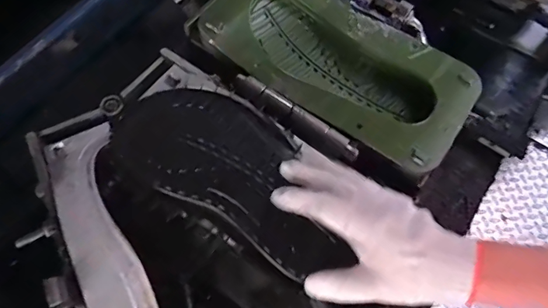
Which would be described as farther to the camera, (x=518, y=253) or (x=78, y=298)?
(x=78, y=298)

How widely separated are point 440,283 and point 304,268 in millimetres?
109

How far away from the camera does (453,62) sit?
0.503 metres

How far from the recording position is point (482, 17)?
29.51 inches

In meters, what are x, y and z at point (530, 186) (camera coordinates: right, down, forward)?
(0.788, 0.100, 1.311)

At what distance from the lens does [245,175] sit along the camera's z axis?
0.395 m

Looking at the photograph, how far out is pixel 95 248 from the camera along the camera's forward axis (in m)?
0.390

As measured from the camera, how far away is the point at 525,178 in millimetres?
1322

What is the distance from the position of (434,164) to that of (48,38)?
1.363 ft

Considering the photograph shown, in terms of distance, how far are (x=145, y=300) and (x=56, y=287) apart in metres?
0.079

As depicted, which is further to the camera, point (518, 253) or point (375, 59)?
point (375, 59)

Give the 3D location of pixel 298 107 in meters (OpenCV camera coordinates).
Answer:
(0.027, -0.052, 0.460)

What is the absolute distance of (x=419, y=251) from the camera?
0.322 metres

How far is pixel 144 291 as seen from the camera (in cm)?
37.8

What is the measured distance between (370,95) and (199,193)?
26.5 centimetres

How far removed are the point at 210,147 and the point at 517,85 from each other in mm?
567

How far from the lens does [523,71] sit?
28.24 inches

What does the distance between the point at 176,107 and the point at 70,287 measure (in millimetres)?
196

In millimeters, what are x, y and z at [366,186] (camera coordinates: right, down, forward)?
(82, 29, 374)

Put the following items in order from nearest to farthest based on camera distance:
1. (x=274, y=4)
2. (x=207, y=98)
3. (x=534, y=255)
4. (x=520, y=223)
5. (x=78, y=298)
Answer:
(x=534, y=255)
(x=78, y=298)
(x=207, y=98)
(x=274, y=4)
(x=520, y=223)

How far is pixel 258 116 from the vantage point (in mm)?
426

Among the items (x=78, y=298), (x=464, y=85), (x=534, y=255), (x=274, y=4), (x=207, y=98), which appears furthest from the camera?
(x=274, y=4)

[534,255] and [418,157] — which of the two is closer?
[534,255]
